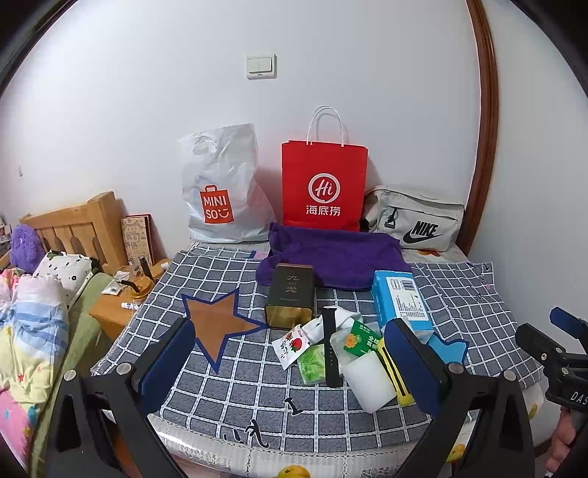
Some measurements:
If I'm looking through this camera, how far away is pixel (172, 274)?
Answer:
Around 500 mm
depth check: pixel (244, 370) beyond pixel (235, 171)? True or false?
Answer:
False
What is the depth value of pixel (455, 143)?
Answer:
Around 567 mm
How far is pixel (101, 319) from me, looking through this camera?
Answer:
Around 578 mm
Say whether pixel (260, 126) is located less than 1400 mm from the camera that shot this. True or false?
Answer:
True
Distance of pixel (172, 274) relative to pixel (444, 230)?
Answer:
Around 789 mm
